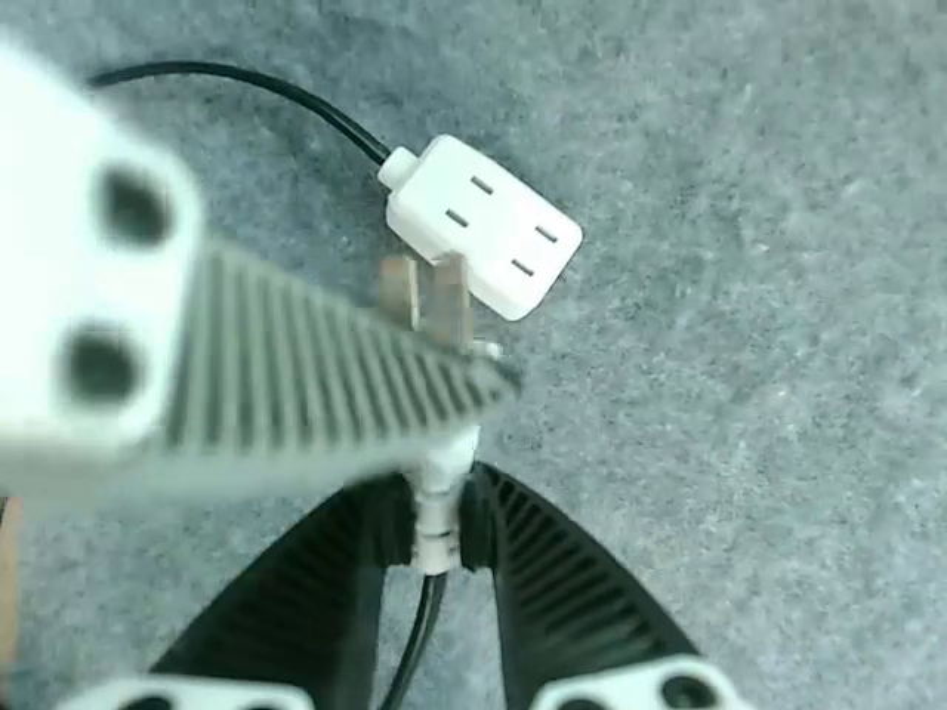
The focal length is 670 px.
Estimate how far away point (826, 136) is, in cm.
20.4
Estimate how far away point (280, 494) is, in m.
0.198
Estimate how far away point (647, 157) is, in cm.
20.1
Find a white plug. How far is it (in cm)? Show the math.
Pixel: (455, 200)
Edge pixels: (390, 157), (554, 281)
Apparent size = √((554 - 390)² + (281 - 157)²) = 206 px
True size ≈ 5.7 cm
Depth = focal length × true size / apparent size = 670 × 5.7 / 206 = 18.5 cm
